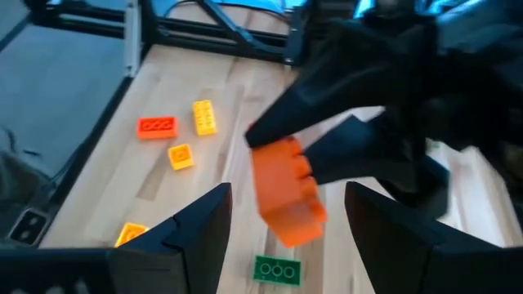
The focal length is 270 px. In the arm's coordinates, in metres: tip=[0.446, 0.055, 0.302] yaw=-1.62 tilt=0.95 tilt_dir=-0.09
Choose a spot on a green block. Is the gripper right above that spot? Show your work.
Green block: at (279, 270)
Where the gripper would land: (291, 195)
Gap right in the picture: about 0.023 m (measured in the arm's xy plane; from this camera angle, the point appears left of the landing spot)
Gap up in the picture: about 0.015 m (measured in the arm's xy plane; from this camera angle, the point appears below the landing spot)
Picture right, in the arm's axes = (cos(yaw), sin(yaw)) = (cos(-1.62), sin(-1.62)) = (-0.049, -0.999)
Picture up, in the arm's axes = (-sin(yaw), cos(yaw)) = (0.999, -0.049)
Move = gap right * picture right + gap up * picture up = 0.023 * (-0.049, -0.999) + 0.015 * (0.999, -0.049) = (0.014, -0.024) m
Target = tip + move = (0.446, 0.055) + (0.014, -0.024) = (0.460, 0.031) m
Length of the move = sqrt(0.014^2 + (-0.024)^2) = 0.028 m
Lined up (within 0.02 m)? 0.028 >= 0.02, so no
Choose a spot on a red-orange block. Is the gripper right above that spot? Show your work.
Red-orange block: at (157, 127)
Where the gripper would land: (291, 195)
Gap right in the picture: about -0.183 m
Gap up in the picture: about 0.235 m
Picture right, in the arm's axes = (cos(yaw), sin(yaw)) = (cos(-1.62), sin(-1.62)) = (-0.049, -0.999)
Picture up, in the arm's axes = (-sin(yaw), cos(yaw)) = (0.999, -0.049)
Move = gap right * picture right + gap up * picture up = -0.183 * (-0.049, -0.999) + 0.235 * (0.999, -0.049) = (0.244, 0.171) m
Target = tip + move = (0.446, 0.055) + (0.244, 0.171) = (0.690, 0.226) m
Length of the move = sqrt(0.244^2 + 0.171^2) = 0.298 m
Lined up (within 0.02 m)? 0.298 >= 0.02, so no
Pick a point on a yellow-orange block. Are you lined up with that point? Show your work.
Yellow-orange block: at (181, 156)
Where the gripper would land: (291, 195)
Gap right in the picture: about -0.135 m
Gap up in the picture: about 0.185 m
Picture right, in the arm's axes = (cos(yaw), sin(yaw)) = (cos(-1.62), sin(-1.62)) = (-0.049, -0.999)
Picture up, in the arm's axes = (-sin(yaw), cos(yaw)) = (0.999, -0.049)
Move = gap right * picture right + gap up * picture up = -0.135 * (-0.049, -0.999) + 0.185 * (0.999, -0.049) = (0.191, 0.126) m
Target = tip + move = (0.446, 0.055) + (0.191, 0.126) = (0.637, 0.181) m
Length of the move = sqrt(0.191^2 + 0.126^2) = 0.229 m
Lined up (within 0.02 m)? 0.229 >= 0.02, so no
